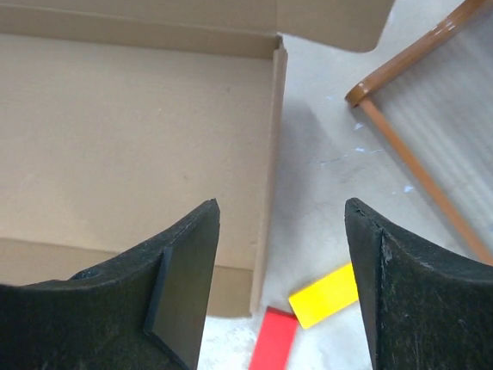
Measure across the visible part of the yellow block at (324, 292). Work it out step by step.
Actual span ≈ 2.9 cm
Edge pixels: (318, 281), (335, 311)
Span in pixels = √((335 − 318)² + (311 − 281)²) = 34 px
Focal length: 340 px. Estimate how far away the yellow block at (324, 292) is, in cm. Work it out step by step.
Distance from the camera = focal length × actual span / span in pixels = 340 × 2.9 / 34 = 29.0 cm
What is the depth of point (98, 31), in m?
0.258
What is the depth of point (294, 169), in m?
0.307
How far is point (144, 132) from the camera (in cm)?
29.1
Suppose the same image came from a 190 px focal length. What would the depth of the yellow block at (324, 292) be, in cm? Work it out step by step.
Distance from the camera = focal length × actual span / span in pixels = 190 × 2.9 / 34 = 16.2 cm
